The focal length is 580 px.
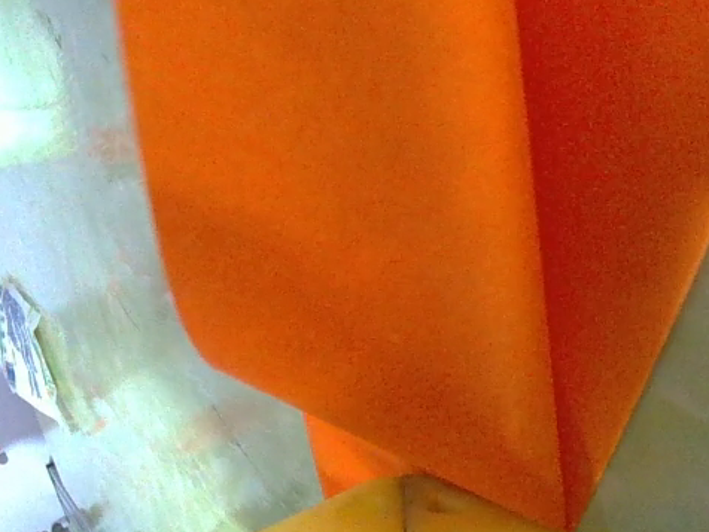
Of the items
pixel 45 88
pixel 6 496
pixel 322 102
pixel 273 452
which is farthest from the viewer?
pixel 6 496

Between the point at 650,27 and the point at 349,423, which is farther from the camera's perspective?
the point at 349,423

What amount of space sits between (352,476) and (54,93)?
15.5 cm

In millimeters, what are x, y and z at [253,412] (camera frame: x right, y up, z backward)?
(-24, -35, -139)

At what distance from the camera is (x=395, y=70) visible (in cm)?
6.9

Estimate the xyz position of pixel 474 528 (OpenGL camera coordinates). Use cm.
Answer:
(1.5, -3.3, -7.1)

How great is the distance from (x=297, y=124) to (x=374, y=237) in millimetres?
22

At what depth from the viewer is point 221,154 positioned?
0.11 meters

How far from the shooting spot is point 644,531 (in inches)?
2.37

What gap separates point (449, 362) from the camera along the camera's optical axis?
0.08 metres

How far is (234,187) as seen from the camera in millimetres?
110

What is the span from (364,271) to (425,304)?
1.3 centimetres

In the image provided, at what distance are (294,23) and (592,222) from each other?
5.1 cm

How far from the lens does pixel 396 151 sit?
0.07m

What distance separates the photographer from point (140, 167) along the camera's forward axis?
0.15m

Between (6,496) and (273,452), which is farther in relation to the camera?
(6,496)

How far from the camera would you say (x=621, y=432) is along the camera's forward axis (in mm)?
59

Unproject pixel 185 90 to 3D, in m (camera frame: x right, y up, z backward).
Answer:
(-0.033, 0.034, -0.115)

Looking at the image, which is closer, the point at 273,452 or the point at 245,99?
the point at 245,99

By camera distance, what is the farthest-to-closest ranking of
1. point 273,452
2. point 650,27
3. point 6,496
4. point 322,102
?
1. point 6,496
2. point 273,452
3. point 322,102
4. point 650,27

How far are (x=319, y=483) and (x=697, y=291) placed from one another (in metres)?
0.09

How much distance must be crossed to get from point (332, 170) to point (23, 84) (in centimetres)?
18.4

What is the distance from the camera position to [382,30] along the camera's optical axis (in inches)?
2.72
